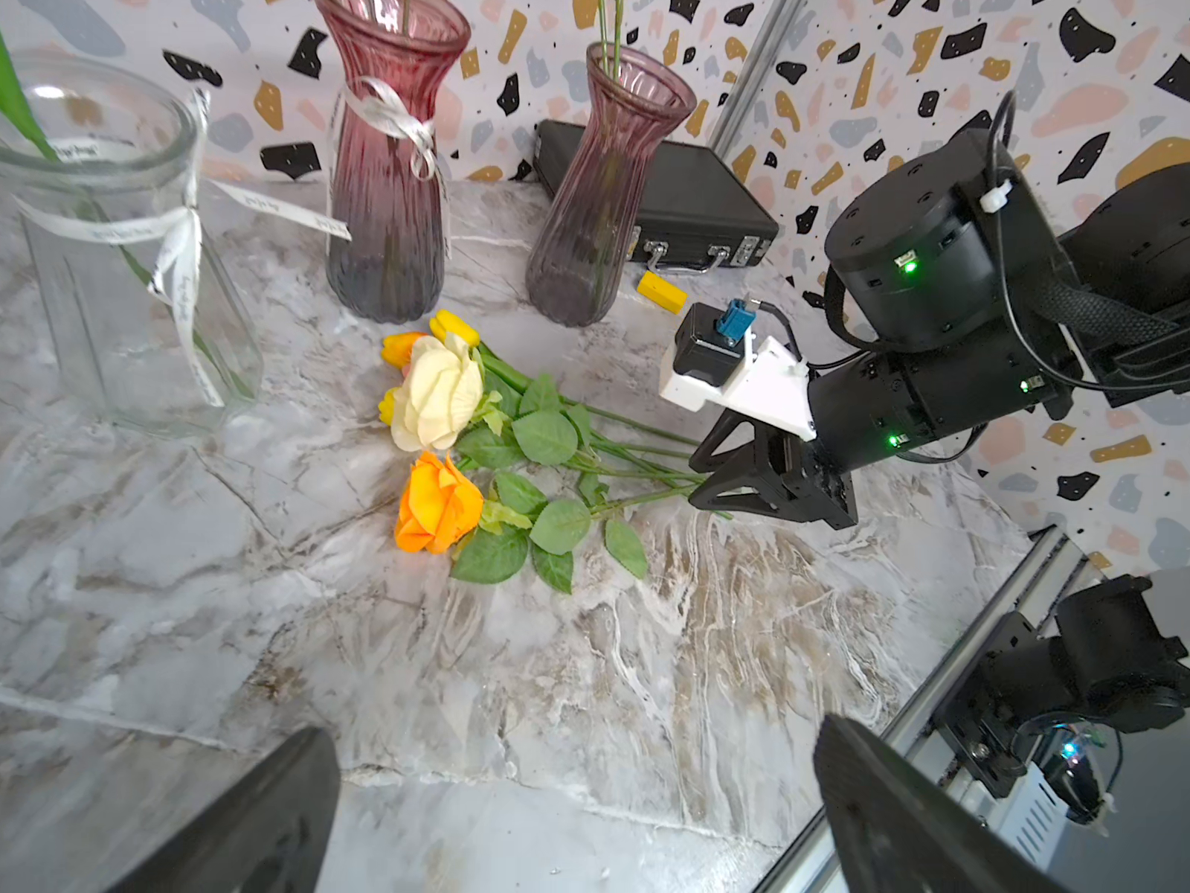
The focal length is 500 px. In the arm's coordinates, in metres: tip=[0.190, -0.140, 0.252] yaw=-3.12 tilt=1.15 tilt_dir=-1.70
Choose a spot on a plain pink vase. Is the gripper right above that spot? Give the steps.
Plain pink vase: pixel (642, 103)
Going straight down, the gripper lands at: (433, 830)
Offset right in the picture ≈ 0.061 m
Offset up in the picture ≈ 0.425 m
Picture right, in the arm's axes = (cos(yaw), sin(yaw)) = (cos(-3.12), sin(-3.12)) = (-1.000, -0.022)
Picture up, in the arm's axes = (-sin(yaw), cos(yaw)) = (0.022, -1.000)
Move = offset right · picture right + offset up · picture up = 0.061 · (-1.000, -0.022) + 0.425 · (0.022, -1.000) = (-0.052, -0.426) m
Target = tip + move = (0.190, -0.140) + (-0.052, -0.426) = (0.138, -0.566) m
Distance to move = √((-0.052)² + (-0.426)²) = 0.429 m
Lined up (within 0.02 m)? 0.429 ≥ 0.02, so no
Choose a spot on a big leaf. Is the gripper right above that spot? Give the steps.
Big leaf: pixel (564, 522)
Going straight down, the gripper lands at: (433, 830)
Offset right in the picture ≈ 0.064 m
Offset up in the picture ≈ 0.183 m
Picture right, in the arm's axes = (cos(yaw), sin(yaw)) = (cos(-3.12), sin(-3.12)) = (-1.000, -0.022)
Picture up, in the arm's axes = (-sin(yaw), cos(yaw)) = (0.022, -1.000)
Move = offset right · picture right + offset up · picture up = 0.064 · (-1.000, -0.022) + 0.183 · (0.022, -1.000) = (-0.060, -0.184) m
Target = tip + move = (0.190, -0.140) + (-0.060, -0.184) = (0.130, -0.324) m
Distance to move = √((-0.060)² + (-0.184)²) = 0.194 m
Lined up (within 0.02 m)? 0.194 ≥ 0.02, so no
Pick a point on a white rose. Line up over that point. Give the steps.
White rose: pixel (439, 395)
Going straight down, the gripper lands at: (433, 830)
Offset right in the picture ≈ -0.043 m
Offset up in the picture ≈ 0.230 m
Picture right, in the arm's axes = (cos(yaw), sin(yaw)) = (cos(-3.12), sin(-3.12)) = (-1.000, -0.022)
Picture up, in the arm's axes = (-sin(yaw), cos(yaw)) = (0.022, -1.000)
Move = offset right · picture right + offset up · picture up = -0.043 · (-1.000, -0.022) + 0.230 · (0.022, -1.000) = (0.048, -0.229) m
Target = tip + move = (0.190, -0.140) + (0.048, -0.229) = (0.238, -0.369) m
Distance to move = √(0.048² + (-0.229)²) = 0.234 m
Lined up to begin with (within 0.02 m)? 0.234 ≥ 0.02, so no
